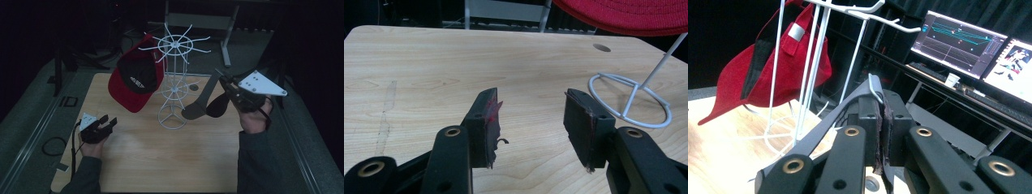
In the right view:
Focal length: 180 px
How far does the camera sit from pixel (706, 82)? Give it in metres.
1.252 meters

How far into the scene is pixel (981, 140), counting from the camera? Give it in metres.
1.786 meters

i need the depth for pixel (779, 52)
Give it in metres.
0.246 meters

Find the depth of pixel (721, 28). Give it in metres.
1.146 meters

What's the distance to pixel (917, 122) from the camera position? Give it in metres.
1.715 meters

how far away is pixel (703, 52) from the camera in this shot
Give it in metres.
1.136 meters

